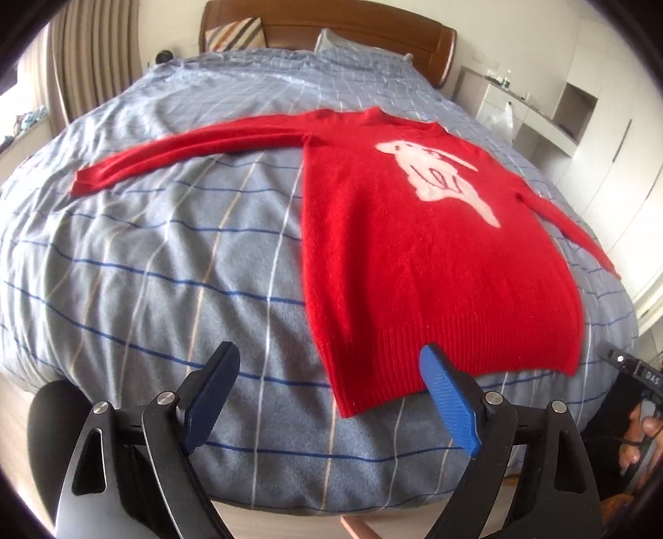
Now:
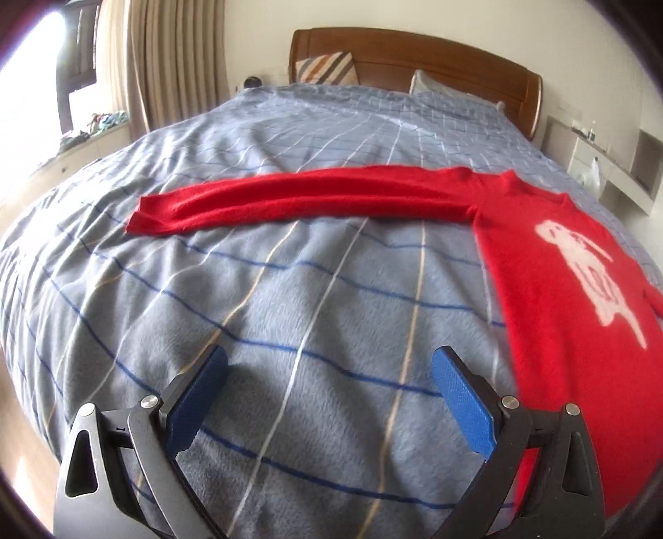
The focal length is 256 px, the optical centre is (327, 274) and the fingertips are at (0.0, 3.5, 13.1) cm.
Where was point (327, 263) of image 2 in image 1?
[189, 180]
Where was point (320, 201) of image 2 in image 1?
[194, 148]
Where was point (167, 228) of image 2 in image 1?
[98, 186]
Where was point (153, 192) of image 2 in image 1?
[85, 166]
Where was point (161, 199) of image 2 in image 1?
[91, 169]
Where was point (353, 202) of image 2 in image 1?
[215, 145]
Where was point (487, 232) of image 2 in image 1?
[316, 148]
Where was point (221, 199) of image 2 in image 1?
[131, 160]
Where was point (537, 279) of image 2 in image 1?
[348, 171]
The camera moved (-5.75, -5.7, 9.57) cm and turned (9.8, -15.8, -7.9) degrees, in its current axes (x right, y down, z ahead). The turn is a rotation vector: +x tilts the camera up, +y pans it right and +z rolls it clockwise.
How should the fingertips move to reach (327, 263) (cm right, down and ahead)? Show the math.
Same point in image 1: (189, 180)
Lens distortion: too large to triangulate
Depth ≈ 15.3 cm
Right of the camera = (x - centre x) × depth / focal length = (327 - 327) × 15.3 / 256 = 0.0 cm
Down from the camera = (y - centre y) × depth / focal length = (263 - 274) × 15.3 / 256 = -0.7 cm
From the fingertips = (right, down, depth) - fingertips = (0.0, -0.7, 15.3) - (0.0, 3.5, 13.1) = (0.0, -4.2, 2.2) cm
Between the fingers? no
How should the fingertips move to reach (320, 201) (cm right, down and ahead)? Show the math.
Same point in image 1: (194, 148)
Lens distortion: too large to triangulate
Depth ≈ 19.3 cm
Right of the camera ≈ -0.5 cm
Down from the camera ≈ -5.7 cm
From the fingertips = (right, down, depth) - fingertips = (-0.5, -5.7, 19.3) - (0.0, 3.5, 13.1) = (-0.5, -9.2, 6.2) cm
Between the fingers? no
